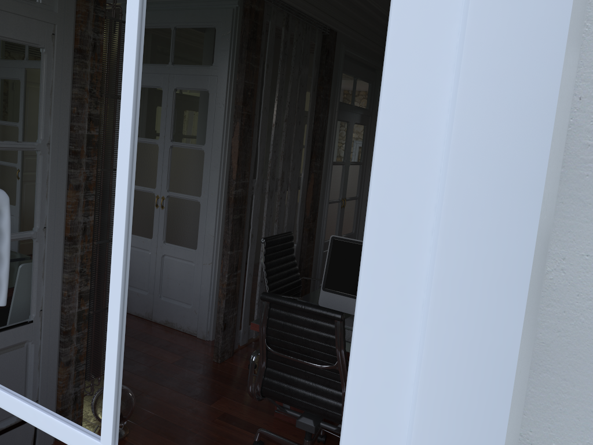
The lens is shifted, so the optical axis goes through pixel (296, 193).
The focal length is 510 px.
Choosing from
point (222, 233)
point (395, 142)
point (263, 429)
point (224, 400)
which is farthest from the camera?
point (222, 233)

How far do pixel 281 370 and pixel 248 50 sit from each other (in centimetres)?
221

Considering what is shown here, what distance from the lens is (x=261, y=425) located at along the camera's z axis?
10.3 feet

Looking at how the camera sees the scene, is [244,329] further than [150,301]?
No

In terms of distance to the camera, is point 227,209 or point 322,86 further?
point 322,86

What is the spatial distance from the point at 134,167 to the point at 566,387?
449 mm

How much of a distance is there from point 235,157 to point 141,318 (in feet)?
6.29

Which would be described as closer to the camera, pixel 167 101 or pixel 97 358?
pixel 97 358

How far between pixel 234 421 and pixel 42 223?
1.65m

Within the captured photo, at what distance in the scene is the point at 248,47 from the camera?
364 cm

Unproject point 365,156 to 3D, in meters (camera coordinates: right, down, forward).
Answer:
(0.82, -0.45, 6.10)

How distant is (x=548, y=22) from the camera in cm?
30

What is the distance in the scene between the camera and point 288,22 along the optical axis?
416 centimetres

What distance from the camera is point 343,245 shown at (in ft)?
9.71

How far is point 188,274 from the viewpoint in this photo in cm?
437

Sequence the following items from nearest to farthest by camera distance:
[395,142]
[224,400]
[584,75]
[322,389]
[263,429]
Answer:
[395,142]
[584,75]
[322,389]
[263,429]
[224,400]

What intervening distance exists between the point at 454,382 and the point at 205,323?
4145mm

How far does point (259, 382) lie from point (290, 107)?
8.11ft

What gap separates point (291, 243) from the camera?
400 cm

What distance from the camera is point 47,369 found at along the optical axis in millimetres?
2668

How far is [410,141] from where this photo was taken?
358 mm

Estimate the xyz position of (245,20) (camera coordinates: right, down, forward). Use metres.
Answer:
(-0.36, -1.23, 3.63)

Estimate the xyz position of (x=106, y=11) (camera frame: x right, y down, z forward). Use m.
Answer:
(-1.98, -1.90, 5.36)
